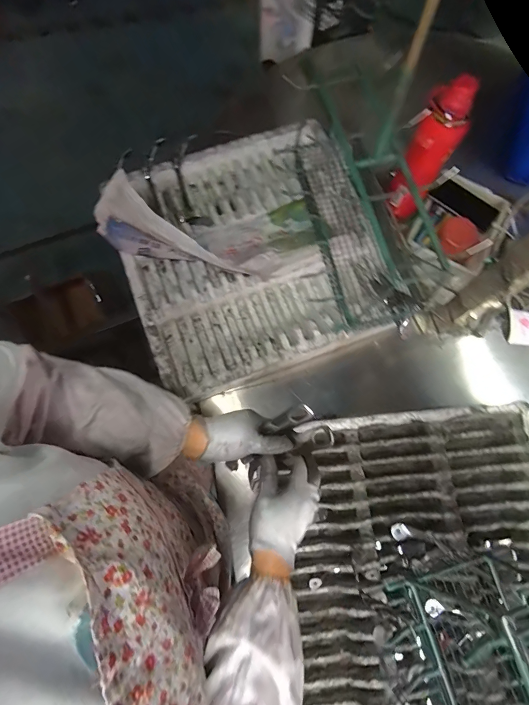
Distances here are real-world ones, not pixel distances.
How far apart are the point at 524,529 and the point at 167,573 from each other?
2.221 ft

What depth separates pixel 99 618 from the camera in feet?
0.622

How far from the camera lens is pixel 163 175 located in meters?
0.808

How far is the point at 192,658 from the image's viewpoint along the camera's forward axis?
9.25 inches

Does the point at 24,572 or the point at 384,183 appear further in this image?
the point at 384,183

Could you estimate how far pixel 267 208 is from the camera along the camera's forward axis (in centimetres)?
77.9

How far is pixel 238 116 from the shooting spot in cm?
103.1

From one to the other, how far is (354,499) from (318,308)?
38.4 centimetres

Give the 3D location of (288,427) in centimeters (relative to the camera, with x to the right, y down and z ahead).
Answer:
(3.0, 9.5, 44.4)

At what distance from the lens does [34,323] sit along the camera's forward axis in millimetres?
1200

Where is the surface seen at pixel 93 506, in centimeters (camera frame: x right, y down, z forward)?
(-11.1, 10.0, 23.0)

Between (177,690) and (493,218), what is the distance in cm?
100.5

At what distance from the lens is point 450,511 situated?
63.5 cm

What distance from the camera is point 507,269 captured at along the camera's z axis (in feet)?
1.848

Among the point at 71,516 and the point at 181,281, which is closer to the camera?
the point at 71,516

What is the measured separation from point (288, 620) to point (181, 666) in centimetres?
16.1

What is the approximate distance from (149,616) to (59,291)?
1.267m

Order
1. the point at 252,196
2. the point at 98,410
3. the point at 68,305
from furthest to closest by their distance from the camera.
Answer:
the point at 68,305 > the point at 252,196 > the point at 98,410

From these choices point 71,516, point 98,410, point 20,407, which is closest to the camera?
point 71,516

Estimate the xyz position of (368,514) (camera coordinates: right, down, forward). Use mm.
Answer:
(187, 292, 633)

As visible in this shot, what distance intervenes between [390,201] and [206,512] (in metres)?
0.772

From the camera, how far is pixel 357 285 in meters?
0.831

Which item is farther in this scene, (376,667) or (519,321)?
(519,321)
